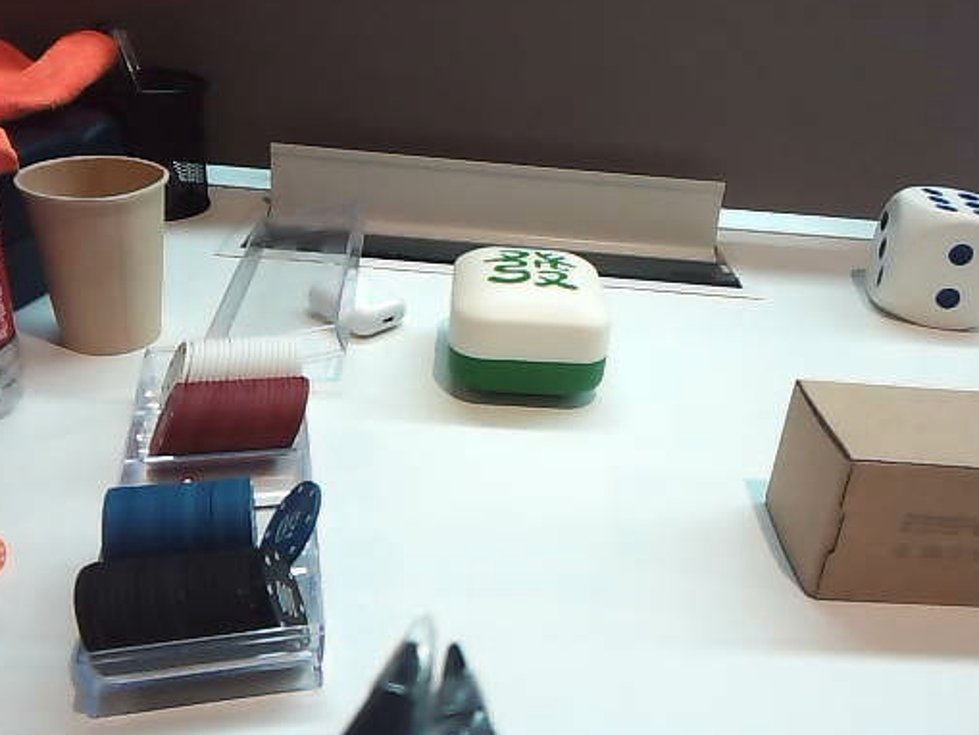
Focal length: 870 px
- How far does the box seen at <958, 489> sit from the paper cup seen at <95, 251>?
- ~16.4 in
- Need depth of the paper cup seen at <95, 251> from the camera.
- Its depth is about 17.8 in.
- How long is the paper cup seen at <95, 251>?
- Approximately 4.3 in.
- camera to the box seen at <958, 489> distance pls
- I'd say 13.3 in.
